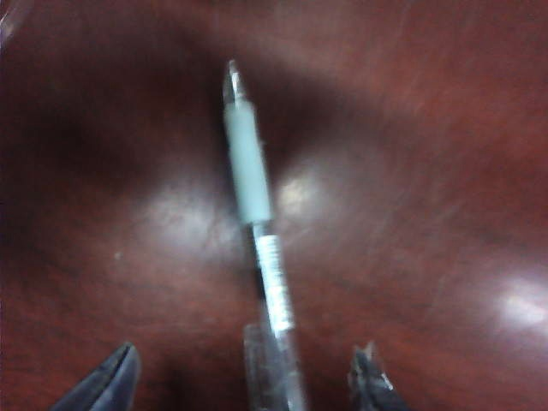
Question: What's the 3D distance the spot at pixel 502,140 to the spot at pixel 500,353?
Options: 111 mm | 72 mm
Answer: 72 mm

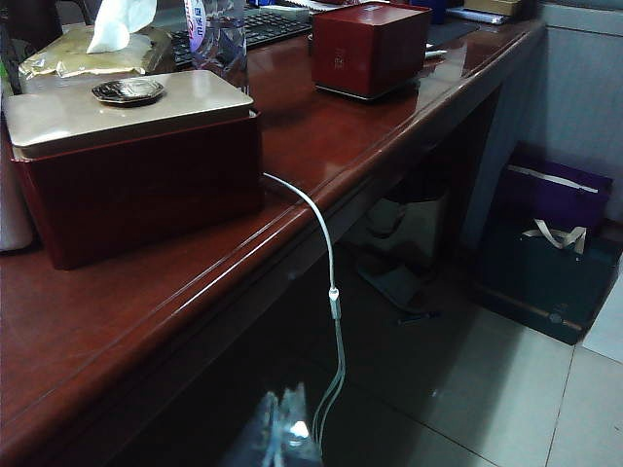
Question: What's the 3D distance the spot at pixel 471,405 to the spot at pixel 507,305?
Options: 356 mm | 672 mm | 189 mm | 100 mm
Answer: 356 mm

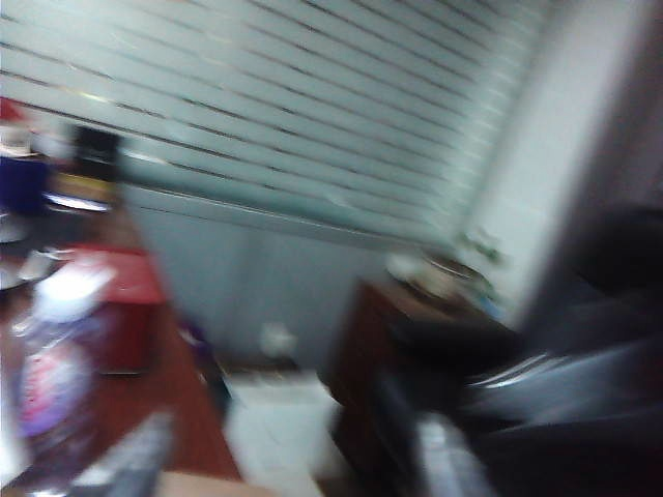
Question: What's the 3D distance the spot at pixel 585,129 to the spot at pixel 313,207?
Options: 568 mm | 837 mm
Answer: 837 mm

